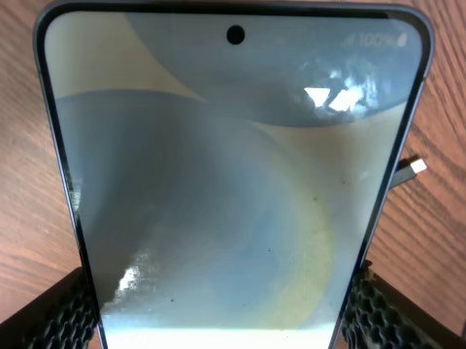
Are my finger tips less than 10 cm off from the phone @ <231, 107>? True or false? True.
